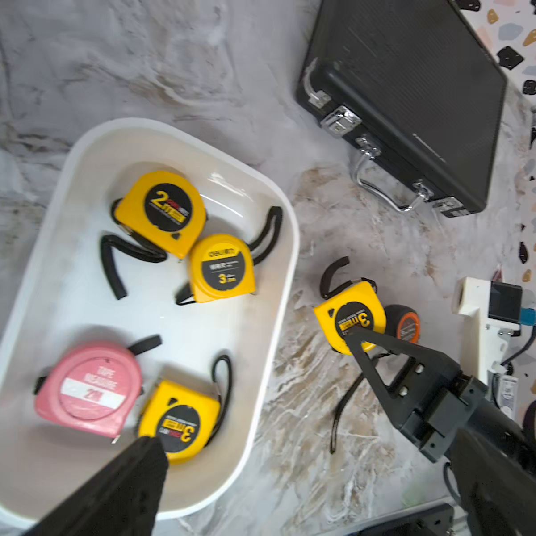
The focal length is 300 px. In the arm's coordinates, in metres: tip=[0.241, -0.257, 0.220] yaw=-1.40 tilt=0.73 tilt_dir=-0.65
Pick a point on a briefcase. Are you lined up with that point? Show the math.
Briefcase: at (401, 86)
Going straight down, the gripper lands at: (180, 340)
Gap right in the image ~ 0.211 m
Gap up in the image ~ 0.248 m
Image right, in the arm's axes = (cos(yaw), sin(yaw)) = (cos(-1.40), sin(-1.40)) = (0.170, -0.985)
Image up, in the arm's axes = (-sin(yaw), cos(yaw)) = (0.985, 0.170)
Move = gap right * image right + gap up * image up = 0.211 * (0.170, -0.985) + 0.248 * (0.985, 0.170) = (0.280, -0.166) m
New position = tip + move = (0.241, -0.257) + (0.280, -0.166) = (0.521, -0.423) m
Length of the move = sqrt(0.280**2 + (-0.166)**2) = 0.326 m
Lined up (within 0.02 m)? 0.326 >= 0.02, so no
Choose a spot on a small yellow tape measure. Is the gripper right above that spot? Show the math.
Small yellow tape measure: at (160, 209)
Going straight down, the gripper lands at: (180, 340)
Gap right in the image ~ -0.020 m
Gap up in the image ~ 0.102 m
Image right, in the arm's axes = (cos(yaw), sin(yaw)) = (cos(-1.40), sin(-1.40)) = (0.170, -0.985)
Image up, in the arm's axes = (-sin(yaw), cos(yaw)) = (0.985, 0.170)
Move = gap right * image right + gap up * image up = -0.020 * (0.170, -0.985) + 0.102 * (0.985, 0.170) = (0.097, 0.037) m
New position = tip + move = (0.241, -0.257) + (0.097, 0.037) = (0.338, -0.220) m
Length of the move = sqrt(0.097**2 + 0.037**2) = 0.104 m
Lined up (within 0.02 m)? 0.104 >= 0.02, so no
